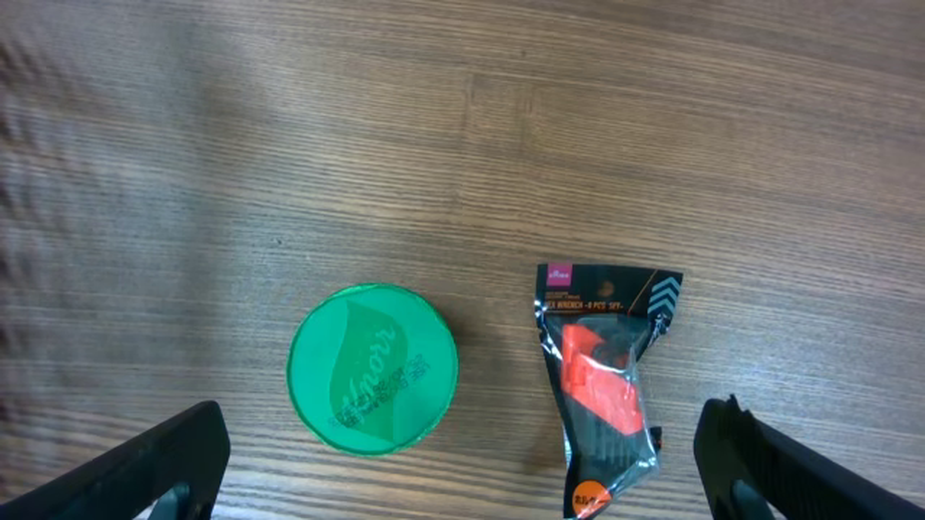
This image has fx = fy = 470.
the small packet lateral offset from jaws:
right: 8cm
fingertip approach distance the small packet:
16cm
